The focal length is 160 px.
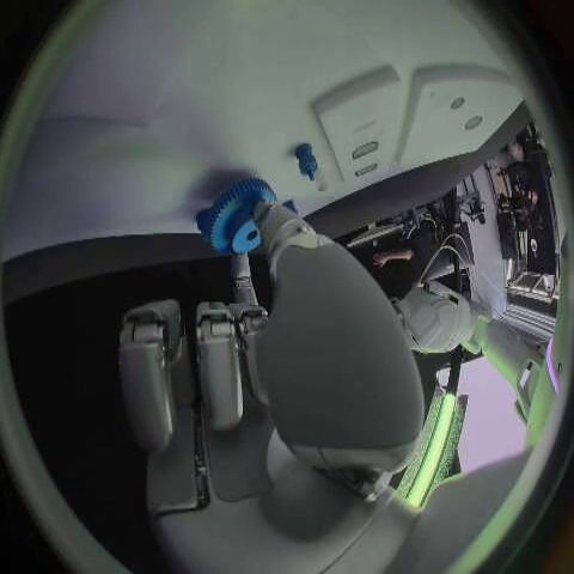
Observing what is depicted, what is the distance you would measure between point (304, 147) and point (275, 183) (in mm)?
47

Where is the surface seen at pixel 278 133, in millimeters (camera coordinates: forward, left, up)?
(86, 3, 79)

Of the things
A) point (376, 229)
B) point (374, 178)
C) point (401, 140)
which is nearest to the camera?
point (401, 140)

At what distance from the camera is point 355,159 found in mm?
121

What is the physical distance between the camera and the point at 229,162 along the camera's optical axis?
0.096 metres

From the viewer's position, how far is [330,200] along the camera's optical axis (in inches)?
8.94

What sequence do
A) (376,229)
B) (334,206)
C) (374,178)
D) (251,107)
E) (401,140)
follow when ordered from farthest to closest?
(376,229) → (334,206) → (374,178) → (401,140) → (251,107)

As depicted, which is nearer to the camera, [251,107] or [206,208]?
[251,107]

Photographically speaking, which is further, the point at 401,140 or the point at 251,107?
the point at 401,140

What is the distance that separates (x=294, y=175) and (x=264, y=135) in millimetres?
60

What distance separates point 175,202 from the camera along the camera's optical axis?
109 millimetres

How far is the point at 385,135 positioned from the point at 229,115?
116mm

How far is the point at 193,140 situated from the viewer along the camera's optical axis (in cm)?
6.7

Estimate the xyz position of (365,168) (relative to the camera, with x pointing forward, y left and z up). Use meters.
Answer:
(0.137, -0.086, 0.099)

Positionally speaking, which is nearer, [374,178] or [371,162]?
[371,162]

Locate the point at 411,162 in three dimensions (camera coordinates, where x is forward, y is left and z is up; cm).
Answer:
(13.6, -15.8, 12.2)

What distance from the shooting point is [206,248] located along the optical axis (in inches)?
10.81

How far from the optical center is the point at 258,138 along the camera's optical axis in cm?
8.5

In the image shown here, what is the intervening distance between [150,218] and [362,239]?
1685mm

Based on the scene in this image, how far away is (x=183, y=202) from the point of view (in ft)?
0.375

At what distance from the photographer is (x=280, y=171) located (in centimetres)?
12.8

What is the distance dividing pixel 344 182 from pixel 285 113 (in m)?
0.130

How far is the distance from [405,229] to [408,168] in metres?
1.338
